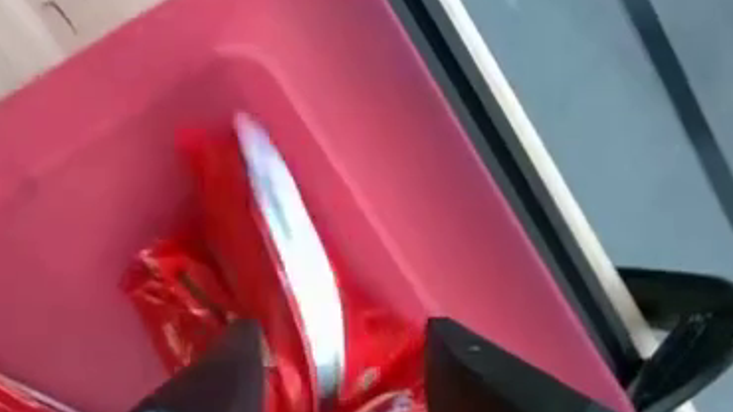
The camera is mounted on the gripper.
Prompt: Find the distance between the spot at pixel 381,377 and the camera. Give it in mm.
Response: About 224 mm.

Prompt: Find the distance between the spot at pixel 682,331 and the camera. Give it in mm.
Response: About 278 mm.

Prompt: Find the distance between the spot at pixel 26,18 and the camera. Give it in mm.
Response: About 193 mm.

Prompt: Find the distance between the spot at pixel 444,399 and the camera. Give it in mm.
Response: About 95 mm.

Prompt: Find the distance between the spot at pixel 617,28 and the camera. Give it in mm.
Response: About 1505 mm.

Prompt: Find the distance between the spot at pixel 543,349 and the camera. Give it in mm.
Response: About 204 mm.

